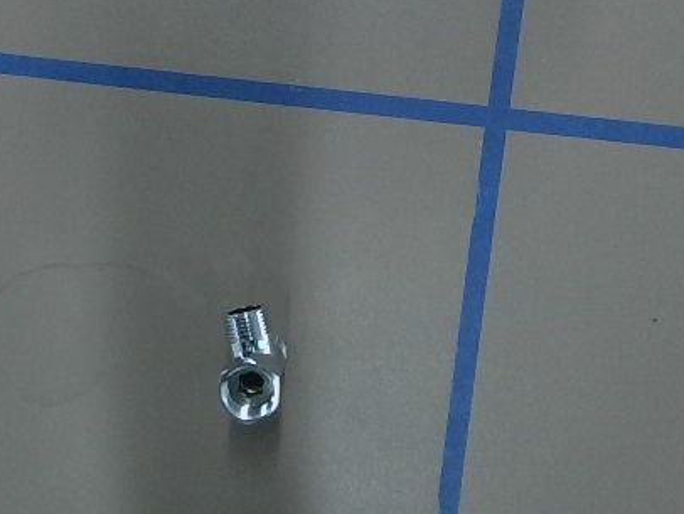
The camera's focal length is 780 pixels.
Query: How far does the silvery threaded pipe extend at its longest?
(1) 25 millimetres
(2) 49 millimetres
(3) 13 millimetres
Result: 2
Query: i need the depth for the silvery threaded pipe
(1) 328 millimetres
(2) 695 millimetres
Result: 1
